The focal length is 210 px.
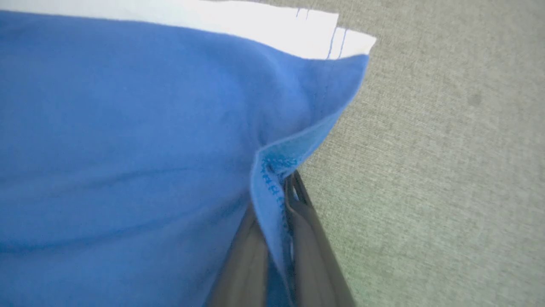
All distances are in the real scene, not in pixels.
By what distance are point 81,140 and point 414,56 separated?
0.176 metres

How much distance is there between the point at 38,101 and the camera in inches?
3.88

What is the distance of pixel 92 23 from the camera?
106mm

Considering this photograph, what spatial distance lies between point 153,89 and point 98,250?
0.079 metres

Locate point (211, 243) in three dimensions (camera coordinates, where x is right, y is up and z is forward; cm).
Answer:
(-2.7, -4.0, 9.3)

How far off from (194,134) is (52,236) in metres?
0.081

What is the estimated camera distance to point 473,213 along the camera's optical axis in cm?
10.2

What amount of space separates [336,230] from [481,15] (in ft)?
0.520

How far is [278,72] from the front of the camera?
0.102 meters

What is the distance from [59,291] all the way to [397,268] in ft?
0.509

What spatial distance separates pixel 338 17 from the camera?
11.6cm

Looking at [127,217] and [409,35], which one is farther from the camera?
[409,35]

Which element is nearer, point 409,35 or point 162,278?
point 162,278

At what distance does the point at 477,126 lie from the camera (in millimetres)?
109

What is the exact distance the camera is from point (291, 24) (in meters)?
0.112

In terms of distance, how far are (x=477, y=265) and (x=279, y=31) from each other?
15.4cm

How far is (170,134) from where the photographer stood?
0.329 feet

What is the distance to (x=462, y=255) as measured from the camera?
0.325ft

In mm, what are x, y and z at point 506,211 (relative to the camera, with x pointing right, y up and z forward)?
(120, -30, 103)

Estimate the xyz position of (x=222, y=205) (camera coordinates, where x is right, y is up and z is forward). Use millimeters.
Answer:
(-23, -24, 96)
